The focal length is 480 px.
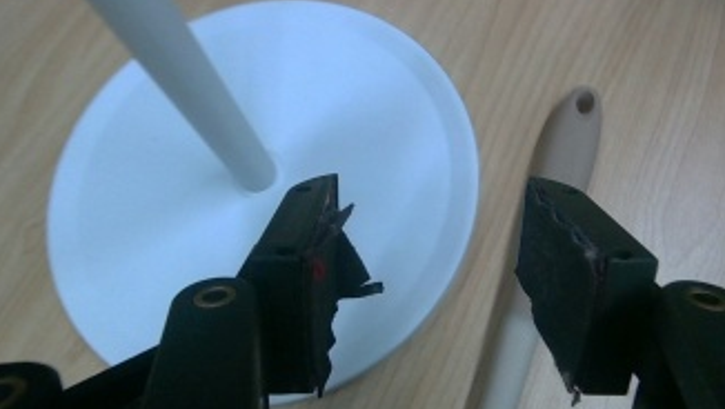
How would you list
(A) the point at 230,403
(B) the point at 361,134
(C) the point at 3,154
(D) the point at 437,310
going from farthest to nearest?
1. (C) the point at 3,154
2. (B) the point at 361,134
3. (D) the point at 437,310
4. (A) the point at 230,403

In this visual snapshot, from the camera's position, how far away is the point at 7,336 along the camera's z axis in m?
0.24

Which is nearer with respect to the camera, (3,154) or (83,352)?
(83,352)

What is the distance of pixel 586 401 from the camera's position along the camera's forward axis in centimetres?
19.3

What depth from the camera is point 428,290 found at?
20.6 cm

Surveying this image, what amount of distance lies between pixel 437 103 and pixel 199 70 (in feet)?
0.39

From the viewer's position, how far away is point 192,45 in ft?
0.50

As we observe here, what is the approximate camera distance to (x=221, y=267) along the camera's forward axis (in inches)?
8.82

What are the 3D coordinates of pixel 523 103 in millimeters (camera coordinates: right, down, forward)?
(83, -52, 243)

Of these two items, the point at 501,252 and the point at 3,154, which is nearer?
the point at 501,252

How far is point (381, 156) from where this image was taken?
0.23m

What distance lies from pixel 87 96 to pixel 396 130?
18.0 cm

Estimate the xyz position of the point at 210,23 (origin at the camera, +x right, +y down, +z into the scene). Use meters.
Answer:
(-0.084, -0.101, 0.272)

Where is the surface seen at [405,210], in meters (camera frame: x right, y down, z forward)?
(0.020, 0.003, 0.221)

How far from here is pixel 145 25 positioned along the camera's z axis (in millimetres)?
135

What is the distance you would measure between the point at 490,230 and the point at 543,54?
0.10m

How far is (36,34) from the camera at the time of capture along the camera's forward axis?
0.30m

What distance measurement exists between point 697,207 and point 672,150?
0.099ft

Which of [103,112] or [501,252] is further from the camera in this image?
[103,112]

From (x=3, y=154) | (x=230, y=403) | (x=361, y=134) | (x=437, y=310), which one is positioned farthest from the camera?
(x=3, y=154)

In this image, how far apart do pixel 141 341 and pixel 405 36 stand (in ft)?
0.64

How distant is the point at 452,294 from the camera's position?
215 mm

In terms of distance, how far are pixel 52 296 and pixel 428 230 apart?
0.18 metres
